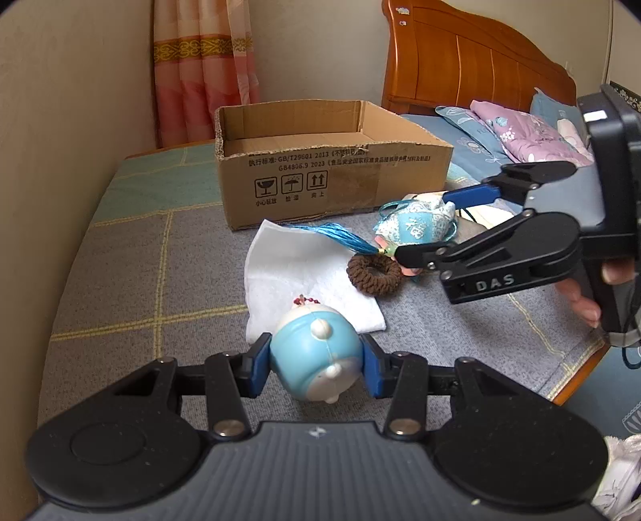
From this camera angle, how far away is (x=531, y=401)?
5.7 centimetres

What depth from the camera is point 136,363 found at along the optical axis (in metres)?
0.174

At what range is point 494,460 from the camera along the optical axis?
0.042m

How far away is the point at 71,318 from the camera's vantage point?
0.191m

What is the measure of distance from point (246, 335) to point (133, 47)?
696 millimetres

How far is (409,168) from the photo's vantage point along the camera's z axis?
29.6cm

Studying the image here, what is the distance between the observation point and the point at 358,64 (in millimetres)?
1132

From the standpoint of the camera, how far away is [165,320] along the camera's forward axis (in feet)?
0.668

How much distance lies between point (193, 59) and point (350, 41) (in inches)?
30.55

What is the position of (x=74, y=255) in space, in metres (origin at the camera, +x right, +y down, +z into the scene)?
(-0.275, -0.015, 0.256)

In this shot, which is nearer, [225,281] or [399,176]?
[225,281]

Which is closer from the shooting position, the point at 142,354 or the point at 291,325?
the point at 291,325

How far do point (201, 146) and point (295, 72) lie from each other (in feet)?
3.001

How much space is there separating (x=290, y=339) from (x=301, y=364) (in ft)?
0.040

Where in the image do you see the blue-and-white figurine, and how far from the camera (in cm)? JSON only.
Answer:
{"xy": [317, 353], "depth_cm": 11.7}

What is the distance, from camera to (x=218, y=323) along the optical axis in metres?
0.207

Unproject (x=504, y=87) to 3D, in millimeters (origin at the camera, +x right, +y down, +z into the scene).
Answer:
(1027, -997, 1169)

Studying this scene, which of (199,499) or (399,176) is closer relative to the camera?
(199,499)
